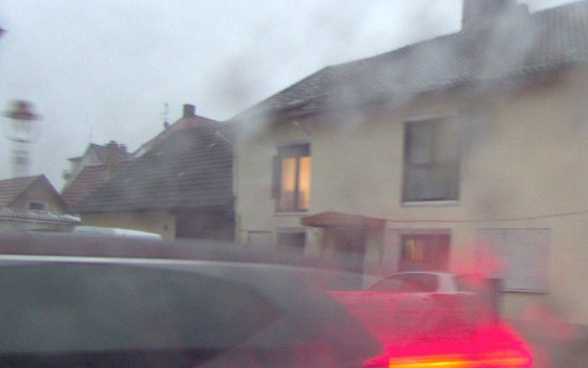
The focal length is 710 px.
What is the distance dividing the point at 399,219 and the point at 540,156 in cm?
426

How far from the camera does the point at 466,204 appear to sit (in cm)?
1732

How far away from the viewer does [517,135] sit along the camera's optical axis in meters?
16.6

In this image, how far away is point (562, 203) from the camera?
51.0ft

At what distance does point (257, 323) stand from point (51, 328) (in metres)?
0.66

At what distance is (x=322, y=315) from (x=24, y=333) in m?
0.96

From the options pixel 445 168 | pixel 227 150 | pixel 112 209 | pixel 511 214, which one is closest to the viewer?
pixel 511 214

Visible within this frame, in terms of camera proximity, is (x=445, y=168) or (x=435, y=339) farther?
(x=445, y=168)

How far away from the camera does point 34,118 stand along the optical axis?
41.7 feet

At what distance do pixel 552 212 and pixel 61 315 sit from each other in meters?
14.9

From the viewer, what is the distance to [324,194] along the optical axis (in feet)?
68.1

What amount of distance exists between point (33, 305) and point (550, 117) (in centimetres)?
1537

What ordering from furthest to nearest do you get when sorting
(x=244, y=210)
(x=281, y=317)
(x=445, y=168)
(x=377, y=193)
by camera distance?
(x=244, y=210)
(x=377, y=193)
(x=445, y=168)
(x=281, y=317)

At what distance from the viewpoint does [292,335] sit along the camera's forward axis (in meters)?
2.40

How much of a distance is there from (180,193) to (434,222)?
1253cm

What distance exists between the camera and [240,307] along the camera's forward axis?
7.83 feet

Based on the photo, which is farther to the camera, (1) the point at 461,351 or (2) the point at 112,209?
(2) the point at 112,209

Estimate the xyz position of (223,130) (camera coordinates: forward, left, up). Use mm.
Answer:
(25761, 2417, 1762)

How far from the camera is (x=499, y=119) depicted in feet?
55.6

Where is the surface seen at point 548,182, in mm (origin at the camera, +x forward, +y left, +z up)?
(15840, -5830, 64)

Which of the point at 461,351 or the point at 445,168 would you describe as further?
the point at 445,168

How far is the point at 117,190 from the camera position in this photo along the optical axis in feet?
102

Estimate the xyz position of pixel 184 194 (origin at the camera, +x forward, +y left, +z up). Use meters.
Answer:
(27.60, 4.07, -0.41)
